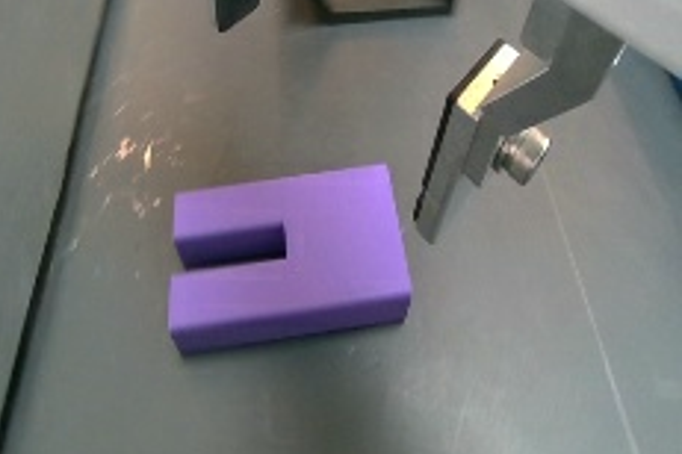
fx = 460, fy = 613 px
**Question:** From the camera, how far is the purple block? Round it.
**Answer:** 20 centimeters

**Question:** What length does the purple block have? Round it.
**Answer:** 10 centimeters

